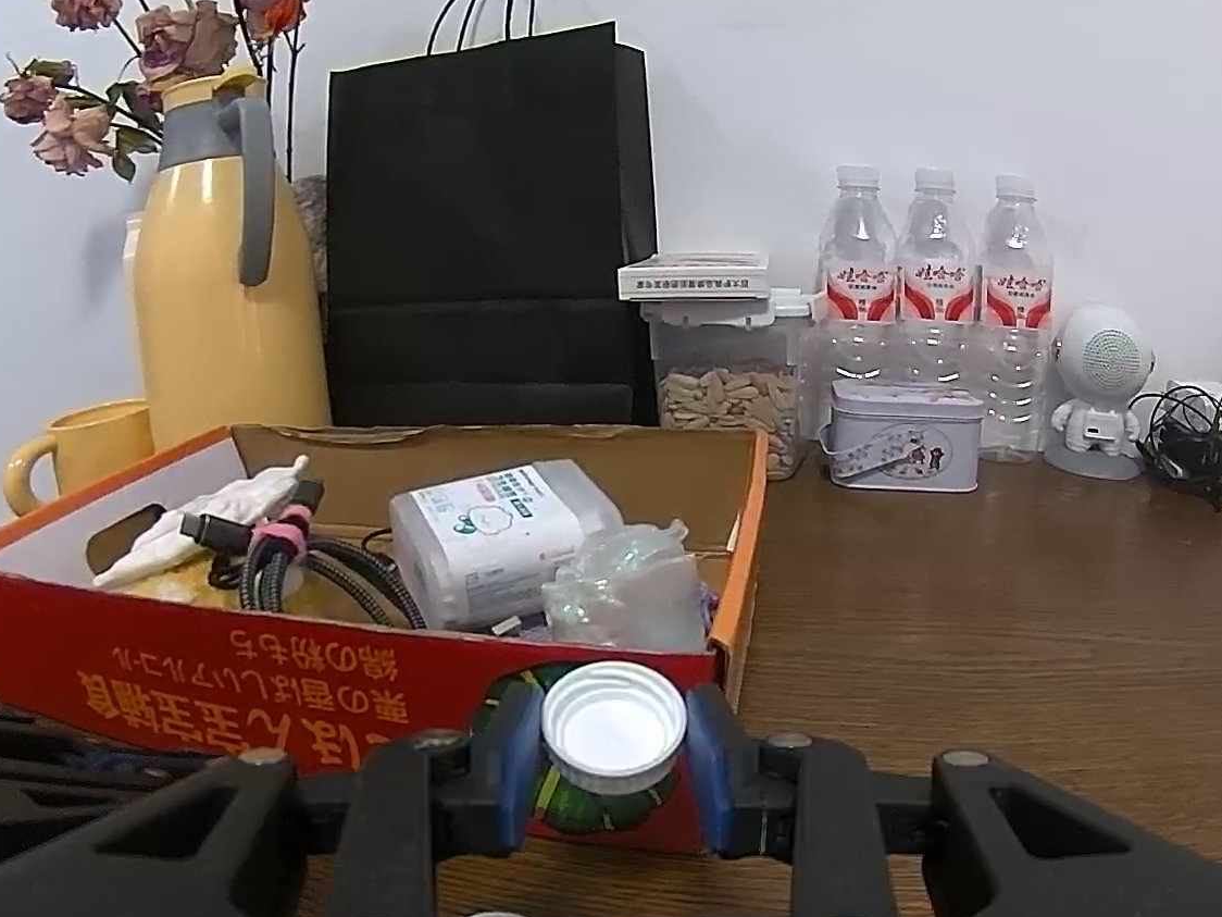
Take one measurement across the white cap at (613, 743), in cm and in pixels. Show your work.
Actual span ≈ 2.3 cm
Edges: (613, 660), (613, 795)
Apparent span = 795 - 660 = 135 px
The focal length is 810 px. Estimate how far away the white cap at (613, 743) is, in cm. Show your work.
Distance = focal length × actual span / apparent span = 810 × 2.3 / 135 = 13.8 cm
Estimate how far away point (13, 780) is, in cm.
12.4
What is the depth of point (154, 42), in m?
0.460
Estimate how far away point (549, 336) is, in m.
0.575
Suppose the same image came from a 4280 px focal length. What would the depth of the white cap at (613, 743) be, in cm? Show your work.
Distance = focal length × actual span / apparent span = 4280 × 2.3 / 135 = 72.9 cm
